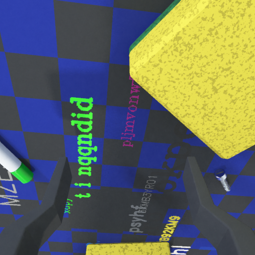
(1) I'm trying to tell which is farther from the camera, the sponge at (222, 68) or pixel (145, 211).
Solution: pixel (145, 211)
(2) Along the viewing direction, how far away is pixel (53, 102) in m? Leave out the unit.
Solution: 0.126
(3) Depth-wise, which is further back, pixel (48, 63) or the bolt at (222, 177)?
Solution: bolt at (222, 177)
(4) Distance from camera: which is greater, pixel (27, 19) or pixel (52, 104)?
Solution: pixel (52, 104)
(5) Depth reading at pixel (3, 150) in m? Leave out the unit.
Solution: 0.142
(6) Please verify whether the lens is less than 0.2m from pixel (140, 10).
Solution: Yes
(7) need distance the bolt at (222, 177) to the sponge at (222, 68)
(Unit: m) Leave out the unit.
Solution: 0.095
